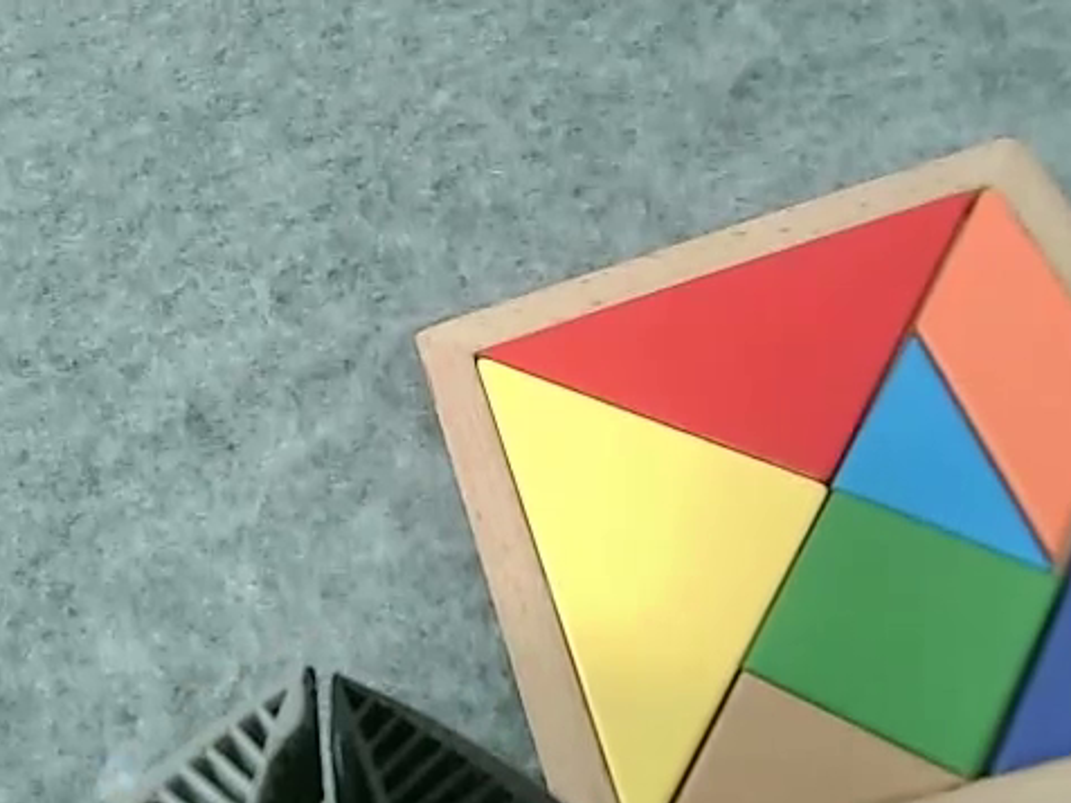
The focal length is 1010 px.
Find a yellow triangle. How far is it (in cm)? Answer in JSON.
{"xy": [669, 534], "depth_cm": 17.4}
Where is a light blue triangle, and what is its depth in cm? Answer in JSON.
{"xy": [919, 459], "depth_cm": 17.1}
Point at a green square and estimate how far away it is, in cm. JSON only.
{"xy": [903, 628], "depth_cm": 15.9}
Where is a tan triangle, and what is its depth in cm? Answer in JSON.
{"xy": [784, 765], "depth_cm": 15.5}
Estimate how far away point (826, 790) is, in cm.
15.2
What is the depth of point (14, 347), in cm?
24.1
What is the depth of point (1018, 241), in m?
0.18
